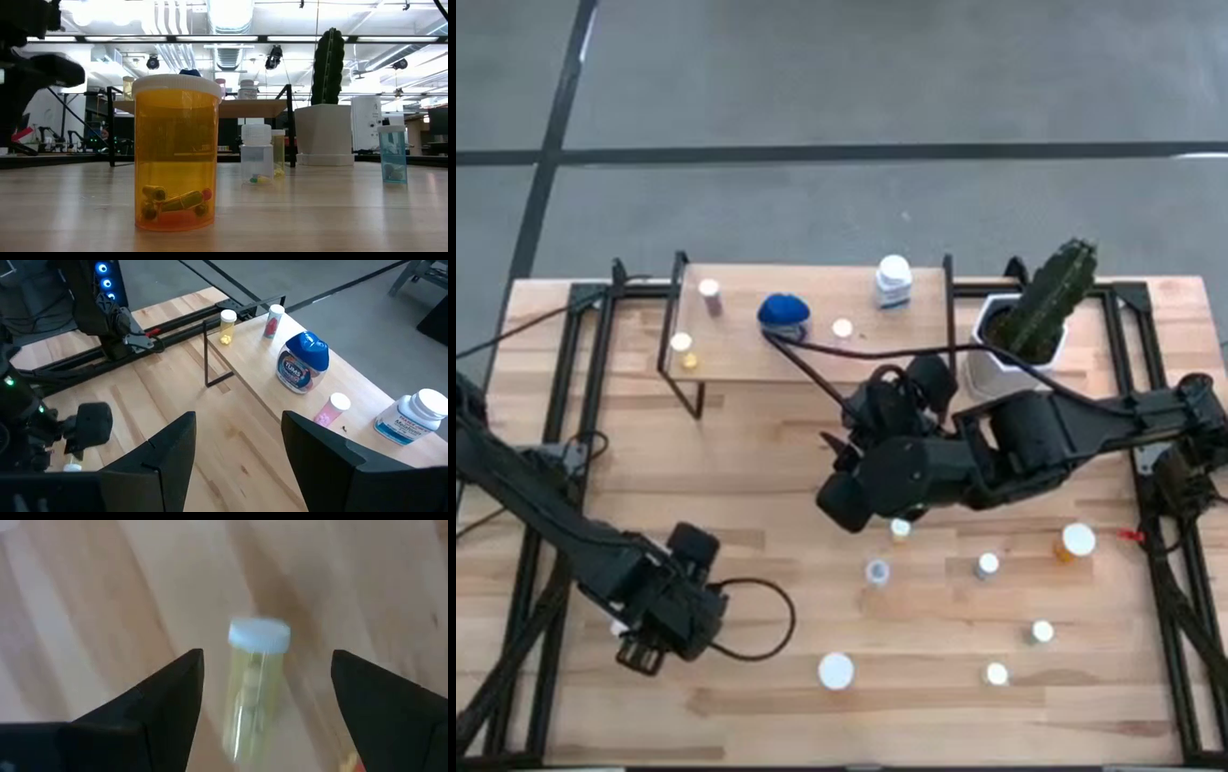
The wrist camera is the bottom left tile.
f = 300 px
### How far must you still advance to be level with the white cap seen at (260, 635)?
Approx. 2.5 cm.

